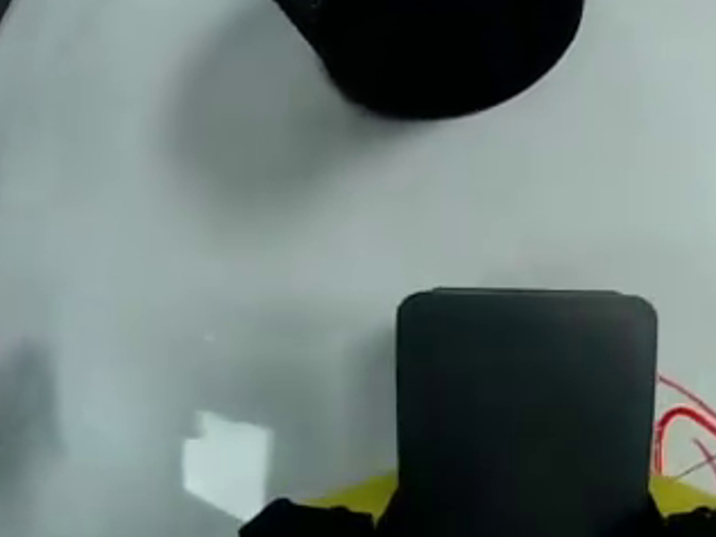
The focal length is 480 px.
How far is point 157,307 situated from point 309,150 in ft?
0.249

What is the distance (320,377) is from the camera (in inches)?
5.17

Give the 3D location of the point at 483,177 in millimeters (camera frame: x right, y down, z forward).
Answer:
(32, -24, 120)

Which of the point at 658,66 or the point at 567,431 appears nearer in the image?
the point at 567,431

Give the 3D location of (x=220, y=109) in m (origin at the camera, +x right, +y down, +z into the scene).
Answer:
(-0.051, -0.054, 0.158)

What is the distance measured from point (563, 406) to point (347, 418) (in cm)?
6.6

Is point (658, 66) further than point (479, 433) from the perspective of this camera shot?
Yes

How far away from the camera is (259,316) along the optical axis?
0.463 feet

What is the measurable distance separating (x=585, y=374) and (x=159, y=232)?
14.5cm

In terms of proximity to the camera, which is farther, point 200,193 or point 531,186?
point 200,193

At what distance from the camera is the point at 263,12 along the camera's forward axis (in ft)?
0.520

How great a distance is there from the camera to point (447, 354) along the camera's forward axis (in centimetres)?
8.5

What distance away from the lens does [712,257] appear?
0.309 feet

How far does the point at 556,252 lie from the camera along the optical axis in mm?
110

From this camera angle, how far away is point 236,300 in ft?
0.476

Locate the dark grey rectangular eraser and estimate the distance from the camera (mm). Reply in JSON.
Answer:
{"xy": [524, 388], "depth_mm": 80}

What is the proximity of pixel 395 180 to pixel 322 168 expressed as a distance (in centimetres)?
2.3

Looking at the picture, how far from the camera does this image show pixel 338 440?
12.8 cm
